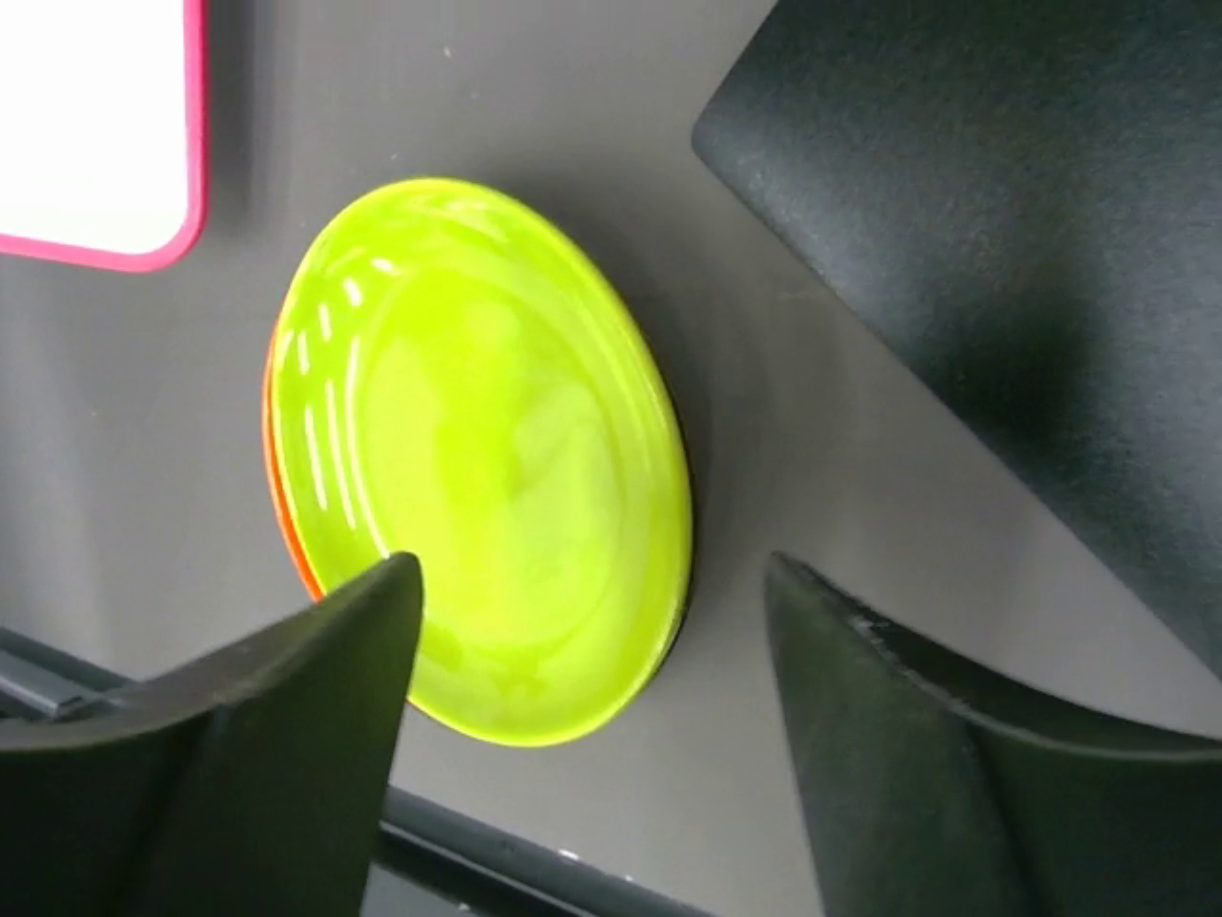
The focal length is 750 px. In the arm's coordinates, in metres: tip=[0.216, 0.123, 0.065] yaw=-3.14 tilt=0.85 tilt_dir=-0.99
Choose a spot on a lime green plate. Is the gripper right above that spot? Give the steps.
Lime green plate: pixel (472, 415)
Where the gripper would land: (669, 527)
Error right in the image ≈ -0.068 m
Error up in the image ≈ 0.020 m
Image right, in the arm's axes = (cos(yaw), sin(yaw)) = (cos(-3.14), sin(-3.14)) = (-1.000, -0.002)
Image up, in the arm's axes = (-sin(yaw), cos(yaw)) = (0.002, -1.000)
Move = error right · image right + error up · image up = -0.068 · (-1.000, -0.002) + 0.020 · (0.002, -1.000) = (0.068, -0.020) m
Target = tip + move = (0.216, 0.123) + (0.068, -0.020) = (0.284, 0.103) m
Length of the move = √(0.068² + (-0.020)²) = 0.071 m
Lined up (within 0.02 m)? 0.071 ≥ 0.02, so no
